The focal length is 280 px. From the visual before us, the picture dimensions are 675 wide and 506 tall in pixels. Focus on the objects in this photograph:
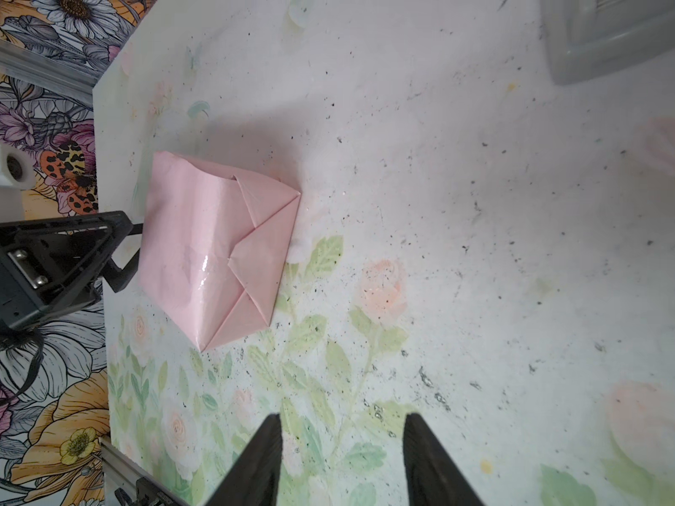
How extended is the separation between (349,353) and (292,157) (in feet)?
0.59

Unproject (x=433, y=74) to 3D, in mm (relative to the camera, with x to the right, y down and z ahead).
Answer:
(67, -116, 203)

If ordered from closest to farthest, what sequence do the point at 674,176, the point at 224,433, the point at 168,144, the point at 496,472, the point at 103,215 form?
1. the point at 674,176
2. the point at 496,472
3. the point at 103,215
4. the point at 224,433
5. the point at 168,144

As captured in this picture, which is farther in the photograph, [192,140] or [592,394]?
[192,140]

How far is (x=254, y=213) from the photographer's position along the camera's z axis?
0.24 meters

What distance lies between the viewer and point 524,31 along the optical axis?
0.17 meters

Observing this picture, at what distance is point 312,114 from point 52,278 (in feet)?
0.78

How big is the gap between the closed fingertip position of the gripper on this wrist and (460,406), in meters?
0.13

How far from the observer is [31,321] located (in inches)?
8.12

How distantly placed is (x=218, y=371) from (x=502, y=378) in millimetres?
317

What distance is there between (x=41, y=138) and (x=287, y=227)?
2.242ft

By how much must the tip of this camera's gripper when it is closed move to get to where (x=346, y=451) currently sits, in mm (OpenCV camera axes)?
(8, 107, 148)

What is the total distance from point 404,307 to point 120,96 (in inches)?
24.66

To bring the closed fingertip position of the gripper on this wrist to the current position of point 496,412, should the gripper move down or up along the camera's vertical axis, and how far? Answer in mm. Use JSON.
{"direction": "down", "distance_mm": 40}

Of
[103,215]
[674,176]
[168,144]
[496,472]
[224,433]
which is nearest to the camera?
[674,176]

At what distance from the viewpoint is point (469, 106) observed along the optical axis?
0.19 metres

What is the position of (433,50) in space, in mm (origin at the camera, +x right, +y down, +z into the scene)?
(67, -131, 203)

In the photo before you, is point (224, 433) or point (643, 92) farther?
point (224, 433)

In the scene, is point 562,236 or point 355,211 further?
point 355,211

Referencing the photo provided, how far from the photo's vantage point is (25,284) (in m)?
0.20

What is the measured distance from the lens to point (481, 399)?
179 millimetres

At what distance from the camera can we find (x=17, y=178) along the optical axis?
253 millimetres

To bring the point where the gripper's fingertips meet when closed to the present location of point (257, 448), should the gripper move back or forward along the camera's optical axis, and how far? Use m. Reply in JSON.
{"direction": "back", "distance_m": 0.017}

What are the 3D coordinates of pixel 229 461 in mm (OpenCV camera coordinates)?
(-132, 239, 338)

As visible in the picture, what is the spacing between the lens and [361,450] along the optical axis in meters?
0.23

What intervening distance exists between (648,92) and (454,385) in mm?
182

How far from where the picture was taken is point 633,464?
13.7 cm
